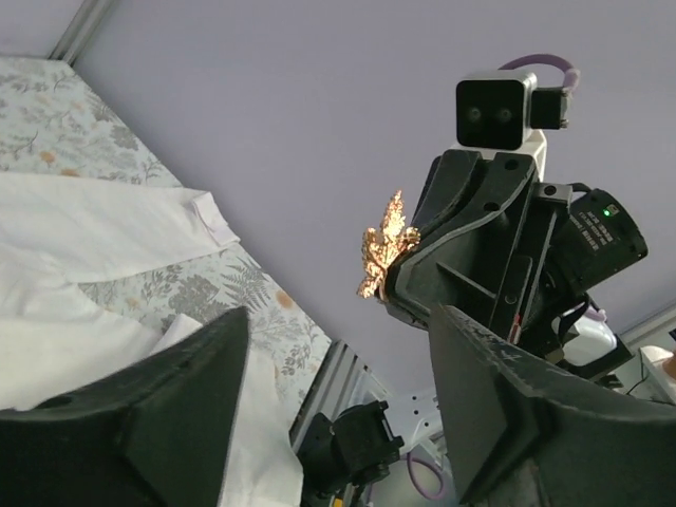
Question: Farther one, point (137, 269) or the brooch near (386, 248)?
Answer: Point (137, 269)

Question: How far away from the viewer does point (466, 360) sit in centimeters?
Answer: 10.7 centimeters

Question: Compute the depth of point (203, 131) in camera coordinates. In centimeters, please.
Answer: 82.9 centimeters

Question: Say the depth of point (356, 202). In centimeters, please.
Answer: 81.0 centimeters

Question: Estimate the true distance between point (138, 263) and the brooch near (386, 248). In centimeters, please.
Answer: 55.7 centimeters

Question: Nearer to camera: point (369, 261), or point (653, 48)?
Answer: Point (369, 261)

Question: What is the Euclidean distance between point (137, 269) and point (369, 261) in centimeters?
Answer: 55.2 centimeters

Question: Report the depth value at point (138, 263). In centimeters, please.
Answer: 63.7 centimeters

